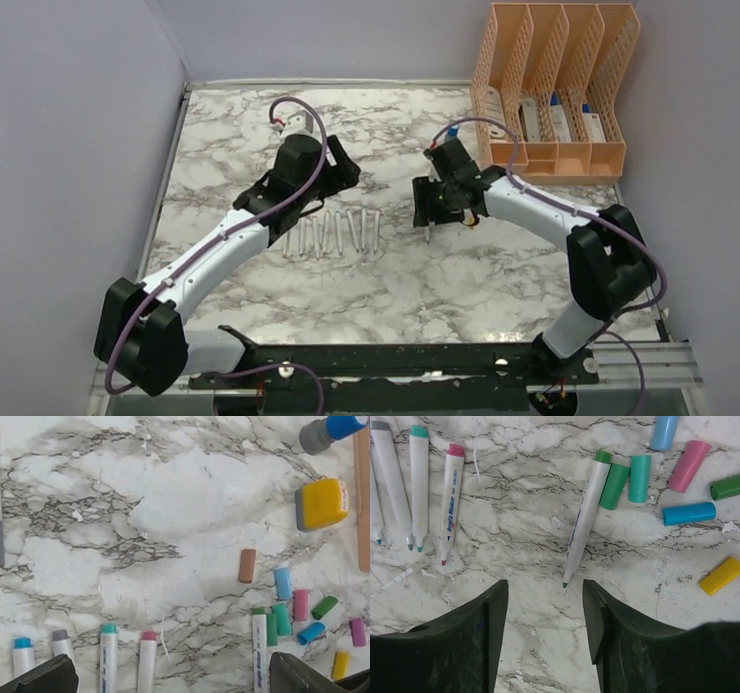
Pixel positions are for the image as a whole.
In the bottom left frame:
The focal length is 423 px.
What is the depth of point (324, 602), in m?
0.436
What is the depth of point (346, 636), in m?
0.459
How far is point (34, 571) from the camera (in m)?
0.295
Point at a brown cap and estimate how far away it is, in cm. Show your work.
Position in the image: (246, 565)
Opposite edges: (246, 583), (249, 548)
Apparent span = √((249 − 246)² + (583 − 548)²) = 35 px
True span ≈ 3.3 cm
Distance = focal length × true span ÷ apparent span = 423 × 3.3 ÷ 35 = 39.9 cm
